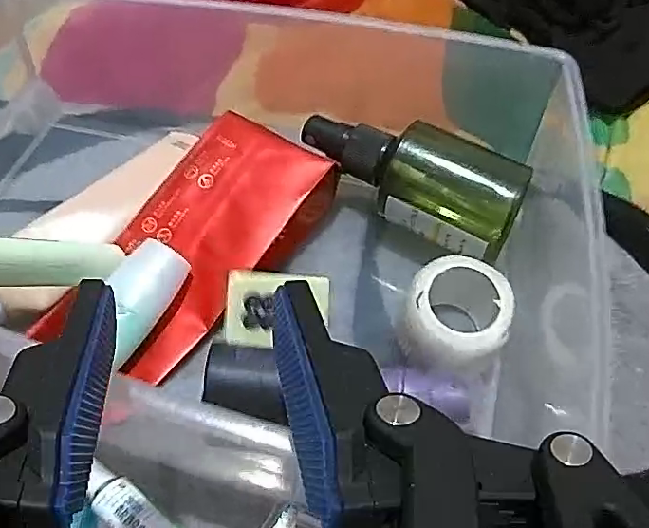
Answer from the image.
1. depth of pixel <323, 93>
Seen from the camera, pixel <323, 93> lies at a depth of 23.2 centimeters.
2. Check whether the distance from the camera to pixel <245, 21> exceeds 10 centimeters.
Yes.
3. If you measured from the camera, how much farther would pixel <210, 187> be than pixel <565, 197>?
Pixel <210, 187> is more remote from the camera than pixel <565, 197> by 4.0 centimeters.
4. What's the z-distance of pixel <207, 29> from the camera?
Looking through the camera, pixel <207, 29> is about 22.0 centimeters away.
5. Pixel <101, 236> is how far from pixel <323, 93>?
The 3D distance between pixel <323, 93> and pixel <101, 236> comes to 10.6 centimeters.
